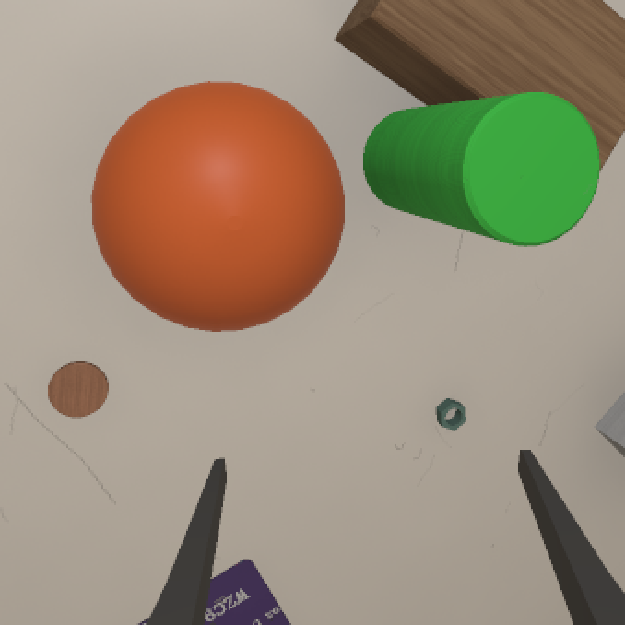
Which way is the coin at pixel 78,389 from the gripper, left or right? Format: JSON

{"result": "left"}

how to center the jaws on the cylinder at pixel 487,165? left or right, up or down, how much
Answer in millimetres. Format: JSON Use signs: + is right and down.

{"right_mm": 26, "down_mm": -67}

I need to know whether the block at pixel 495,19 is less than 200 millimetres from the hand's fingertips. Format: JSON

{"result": true}

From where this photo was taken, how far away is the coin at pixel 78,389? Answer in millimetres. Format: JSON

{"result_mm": 197}

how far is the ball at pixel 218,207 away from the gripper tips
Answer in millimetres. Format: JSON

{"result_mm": 70}

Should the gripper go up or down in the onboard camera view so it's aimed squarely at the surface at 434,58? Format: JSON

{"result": "up"}

